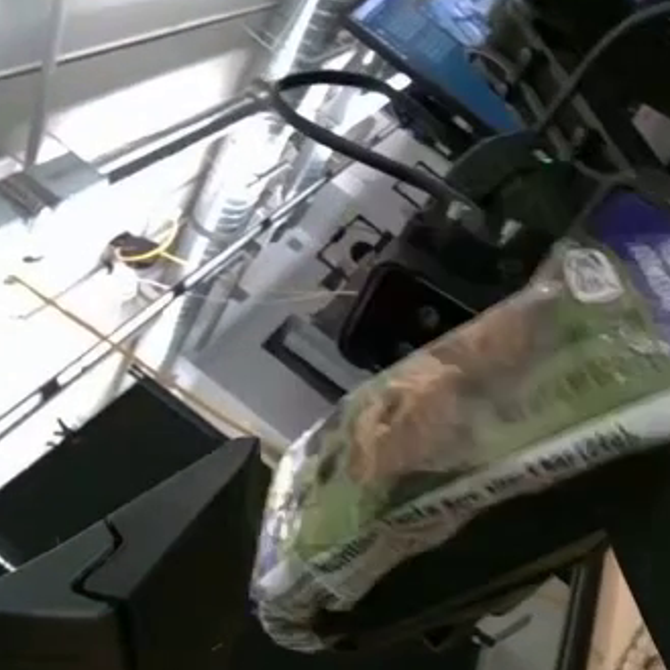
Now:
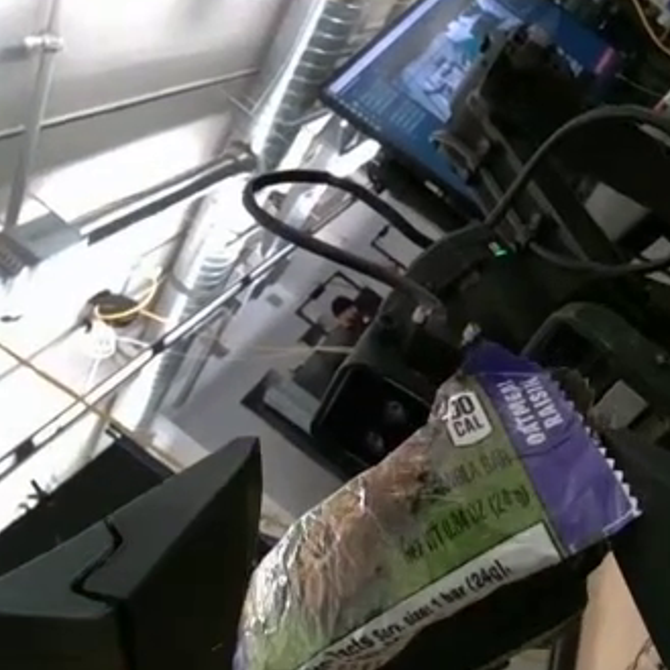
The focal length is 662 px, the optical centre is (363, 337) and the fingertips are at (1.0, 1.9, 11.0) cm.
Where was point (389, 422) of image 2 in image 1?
[422, 330]
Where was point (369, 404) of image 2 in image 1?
[401, 310]
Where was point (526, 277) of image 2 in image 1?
[570, 188]
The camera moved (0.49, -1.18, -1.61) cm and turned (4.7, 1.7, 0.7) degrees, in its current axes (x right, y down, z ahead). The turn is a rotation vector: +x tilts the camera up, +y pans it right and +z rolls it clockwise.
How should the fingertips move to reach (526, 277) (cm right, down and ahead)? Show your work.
Same point in image 1: (570, 188)
Lens distortion: small
Without the rotation = (570, 188) rotated by (-4.7, -1.7, -0.7) degrees = (544, 243)
Shift in y = 243 − 277 = -34 px
Pixels from centre = 243 − 337 = -94 px
Depth = (focal length × move down − pixels from centre × move ahead) / shift = (662 × (-1.18) − (-94) × (-1.61)) / (-34) = (-781.16 − 151.34) / (-34) = -932.5 / (-34) = 27.4 cm
Right of the camera = (x − centre x) × depth / focal length = (526 − 363) × 27.4 / 662 = 6.7 cm
Down from the camera = (y − centre y) × depth / focal length = (277 − 337) × 27.4 / 662 = -2.5 cm
Offset = (right, down, depth) − fingertips = (6.7, -2.5, 27.4) − (1.0, 1.9, 11.0) = (5.7, -4.4, 16.4) cm
Between the fingers? no
